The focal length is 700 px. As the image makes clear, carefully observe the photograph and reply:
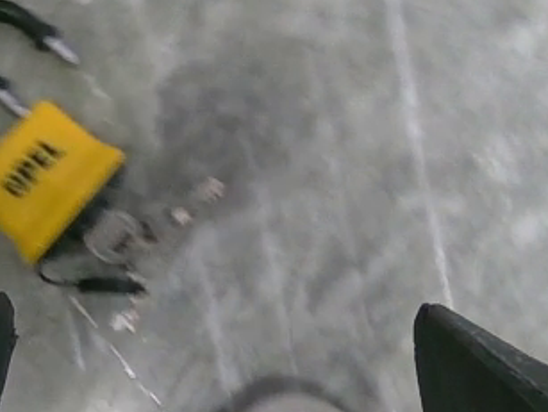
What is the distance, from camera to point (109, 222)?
0.247 metres

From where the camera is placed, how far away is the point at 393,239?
0.301 m

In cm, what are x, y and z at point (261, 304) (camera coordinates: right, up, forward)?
(-0.5, -4.0, 28.2)

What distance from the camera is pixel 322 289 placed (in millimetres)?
291

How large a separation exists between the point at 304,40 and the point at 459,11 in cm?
7.4

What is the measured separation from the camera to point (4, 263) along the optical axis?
25.0 centimetres

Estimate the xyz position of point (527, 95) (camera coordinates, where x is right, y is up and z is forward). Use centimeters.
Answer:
(11.3, 4.9, 32.0)

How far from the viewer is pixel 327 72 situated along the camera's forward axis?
0.948 feet

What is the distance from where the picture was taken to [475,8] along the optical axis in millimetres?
310

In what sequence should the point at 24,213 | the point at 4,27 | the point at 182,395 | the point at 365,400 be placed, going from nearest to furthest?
the point at 24,213, the point at 4,27, the point at 182,395, the point at 365,400

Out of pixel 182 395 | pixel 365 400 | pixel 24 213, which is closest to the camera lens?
pixel 24 213

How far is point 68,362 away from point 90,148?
0.083m

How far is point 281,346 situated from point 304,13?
0.136 metres

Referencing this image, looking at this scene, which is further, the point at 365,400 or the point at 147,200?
the point at 365,400

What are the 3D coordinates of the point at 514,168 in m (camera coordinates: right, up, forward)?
(0.108, 0.017, 0.319)

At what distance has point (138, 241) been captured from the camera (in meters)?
0.252

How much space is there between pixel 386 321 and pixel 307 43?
12.1cm

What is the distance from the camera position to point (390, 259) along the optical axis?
0.986ft

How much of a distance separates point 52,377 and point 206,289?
0.067m

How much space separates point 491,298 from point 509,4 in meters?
0.131

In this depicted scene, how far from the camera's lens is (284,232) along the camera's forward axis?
28.5cm

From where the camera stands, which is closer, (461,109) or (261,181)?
(261,181)

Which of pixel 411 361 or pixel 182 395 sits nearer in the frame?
pixel 182 395
